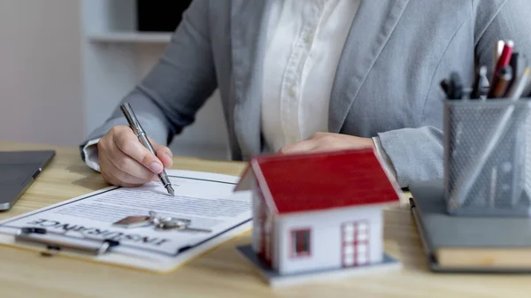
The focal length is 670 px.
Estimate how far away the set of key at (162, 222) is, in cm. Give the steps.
Opposite edges: (113, 223), (211, 230)
Physical size parallel to the image plane ~ 10.3 cm
Size in pixels = sqrt((211 - 113)**2 + (230 - 223)**2) = 98 px
Depth = focal length * physical size / size in pixels = 670 * 10.3 / 98 = 70.4 cm
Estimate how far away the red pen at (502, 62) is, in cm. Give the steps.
Opposite edges: (497, 41), (492, 80)
Physical size parallel to the image plane ~ 3.8 cm
Size in pixels = sqrt((497 - 492)**2 + (80 - 41)**2) = 39 px
Depth = focal length * physical size / size in pixels = 670 * 3.8 / 39 = 65.3 cm
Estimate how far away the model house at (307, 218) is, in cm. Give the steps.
Opposite edges: (235, 189), (399, 189)
Physical size parallel to the image plane ~ 13.8 cm
Size in pixels = 399 - 235 = 164 px
Depth = focal length * physical size / size in pixels = 670 * 13.8 / 164 = 56.4 cm
